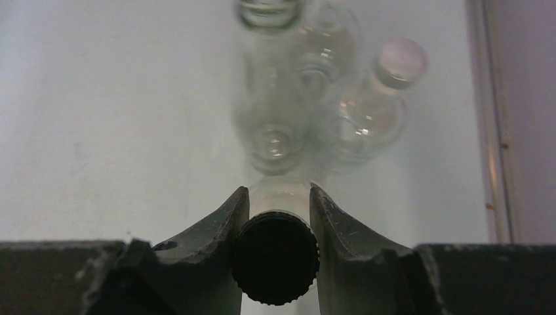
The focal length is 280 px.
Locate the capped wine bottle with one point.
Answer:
[275,255]

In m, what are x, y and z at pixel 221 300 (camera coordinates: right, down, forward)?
(-0.017, 0.041, 0.082)

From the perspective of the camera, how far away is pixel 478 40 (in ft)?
1.56

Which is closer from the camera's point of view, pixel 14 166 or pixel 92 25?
pixel 14 166

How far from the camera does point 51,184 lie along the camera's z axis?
15.84 inches

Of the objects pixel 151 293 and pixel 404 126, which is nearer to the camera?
pixel 151 293

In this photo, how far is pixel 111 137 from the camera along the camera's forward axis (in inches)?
16.49

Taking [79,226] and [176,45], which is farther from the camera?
[176,45]

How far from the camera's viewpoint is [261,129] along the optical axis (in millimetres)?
424

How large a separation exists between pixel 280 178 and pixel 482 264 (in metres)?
0.37

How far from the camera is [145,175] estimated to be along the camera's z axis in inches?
16.01

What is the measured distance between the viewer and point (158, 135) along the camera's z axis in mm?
420

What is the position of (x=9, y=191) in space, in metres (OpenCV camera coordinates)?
(-0.388, 0.049, 0.399)

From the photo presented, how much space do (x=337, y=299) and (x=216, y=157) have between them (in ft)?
1.18

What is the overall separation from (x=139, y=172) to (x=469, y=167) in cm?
48.3

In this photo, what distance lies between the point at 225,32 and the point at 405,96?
0.31 m

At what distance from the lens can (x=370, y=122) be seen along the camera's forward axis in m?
0.27

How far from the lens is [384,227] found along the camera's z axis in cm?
39.3
